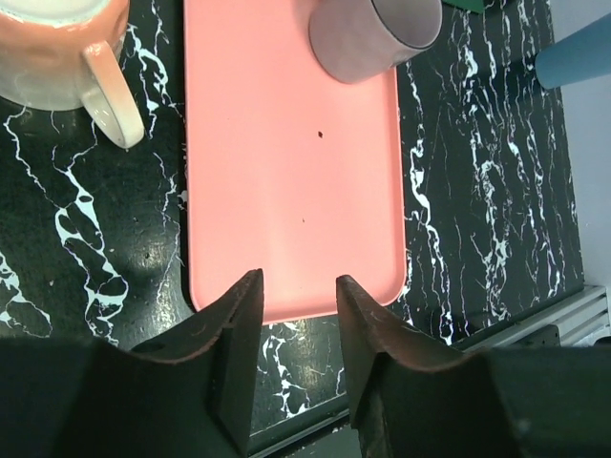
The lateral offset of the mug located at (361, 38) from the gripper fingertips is 0.044 meters to the right.
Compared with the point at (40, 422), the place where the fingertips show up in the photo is higher.
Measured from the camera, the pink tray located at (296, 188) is 0.330 meters away.
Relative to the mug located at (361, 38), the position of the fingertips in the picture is lower.
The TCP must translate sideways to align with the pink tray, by 0.008 meters to the left.
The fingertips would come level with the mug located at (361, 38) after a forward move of 0.232 meters.
